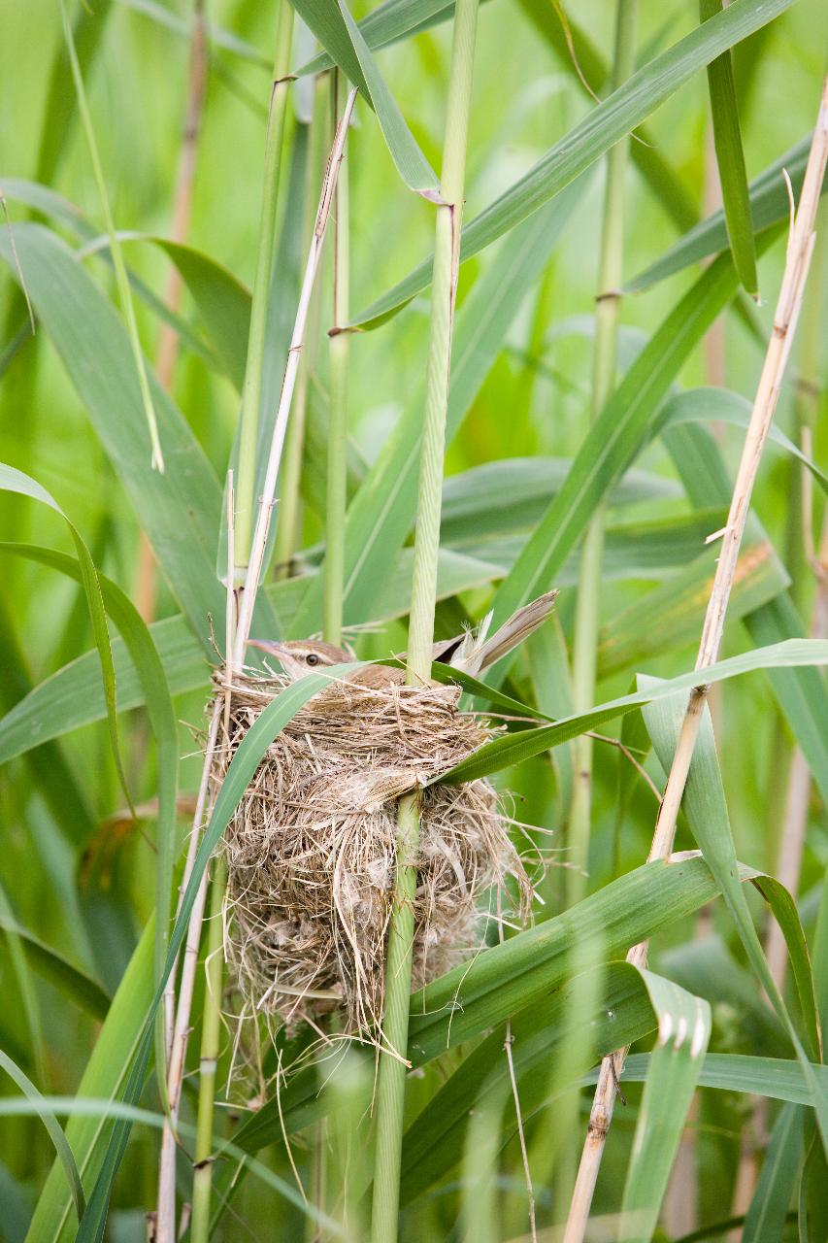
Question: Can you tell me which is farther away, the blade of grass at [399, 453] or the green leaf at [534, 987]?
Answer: The blade of grass.

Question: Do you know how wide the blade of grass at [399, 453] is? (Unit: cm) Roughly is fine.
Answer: ~2 centimetres.

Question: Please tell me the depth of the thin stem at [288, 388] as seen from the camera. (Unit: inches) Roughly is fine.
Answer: ~20 inches.

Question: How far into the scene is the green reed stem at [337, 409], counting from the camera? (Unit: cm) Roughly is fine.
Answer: ~53 centimetres.

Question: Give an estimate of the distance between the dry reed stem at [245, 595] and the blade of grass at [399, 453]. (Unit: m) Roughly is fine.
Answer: ~0.14 metres.

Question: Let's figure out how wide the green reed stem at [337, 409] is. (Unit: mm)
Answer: ~6 millimetres.

